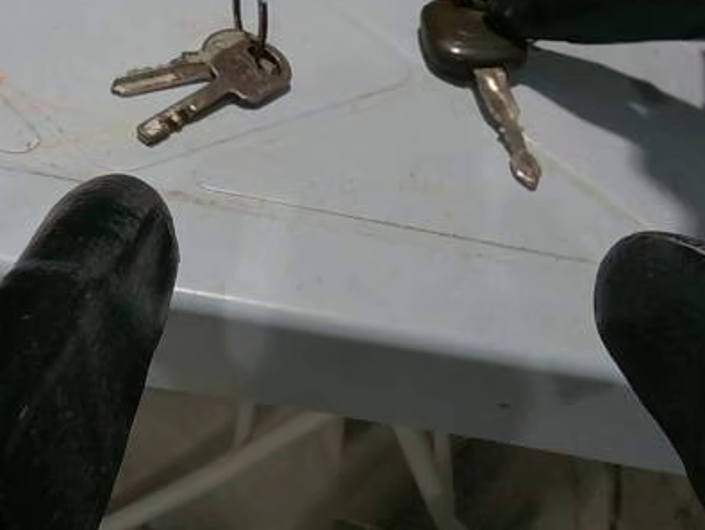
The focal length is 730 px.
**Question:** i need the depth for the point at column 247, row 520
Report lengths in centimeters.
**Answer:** The camera is 84.9 centimeters from the point at column 247, row 520.

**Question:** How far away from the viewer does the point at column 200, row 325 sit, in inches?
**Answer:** I'd say 6.2 inches.

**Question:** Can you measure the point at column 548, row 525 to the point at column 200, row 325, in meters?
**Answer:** They're about 0.840 meters apart.

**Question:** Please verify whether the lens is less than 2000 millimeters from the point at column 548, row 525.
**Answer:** yes

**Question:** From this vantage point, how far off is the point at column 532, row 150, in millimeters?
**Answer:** The depth is 209 millimeters.

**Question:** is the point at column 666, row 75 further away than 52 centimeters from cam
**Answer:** no

